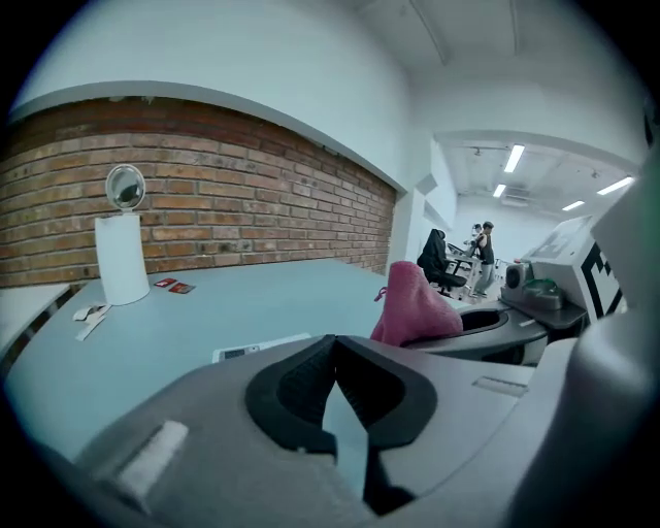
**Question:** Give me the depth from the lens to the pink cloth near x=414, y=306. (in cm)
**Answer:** 10.6 cm

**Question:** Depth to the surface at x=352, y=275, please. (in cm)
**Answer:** 68.5 cm

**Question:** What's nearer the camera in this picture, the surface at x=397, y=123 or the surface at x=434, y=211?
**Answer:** the surface at x=397, y=123

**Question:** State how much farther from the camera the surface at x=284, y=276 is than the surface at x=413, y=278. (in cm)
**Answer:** 45.8 cm

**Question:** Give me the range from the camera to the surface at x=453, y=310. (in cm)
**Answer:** 10.0 cm

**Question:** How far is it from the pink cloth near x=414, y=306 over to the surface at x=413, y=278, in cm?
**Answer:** 2.2 cm

